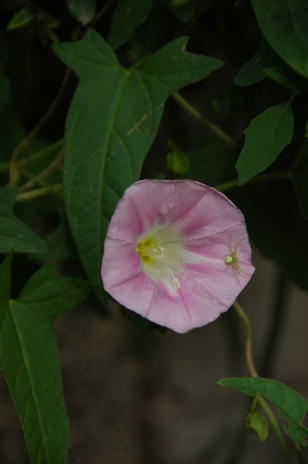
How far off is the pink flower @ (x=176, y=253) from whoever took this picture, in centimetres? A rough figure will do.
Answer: I'd estimate 22 cm.
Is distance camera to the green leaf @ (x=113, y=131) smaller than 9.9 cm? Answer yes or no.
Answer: no
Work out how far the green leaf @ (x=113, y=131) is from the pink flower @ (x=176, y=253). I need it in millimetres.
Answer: Around 47 mm, point to point.
